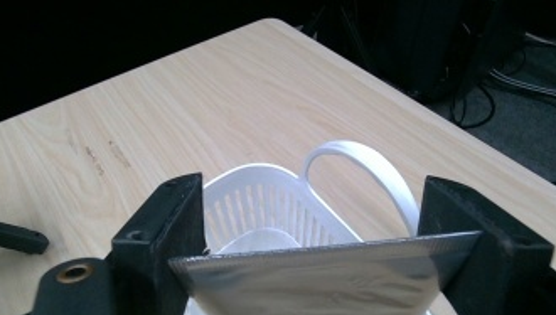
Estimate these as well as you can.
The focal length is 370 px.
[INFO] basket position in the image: (256, 211)
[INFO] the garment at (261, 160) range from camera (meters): can't see any garment
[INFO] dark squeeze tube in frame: no
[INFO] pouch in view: yes
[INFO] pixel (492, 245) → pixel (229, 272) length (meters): 0.05
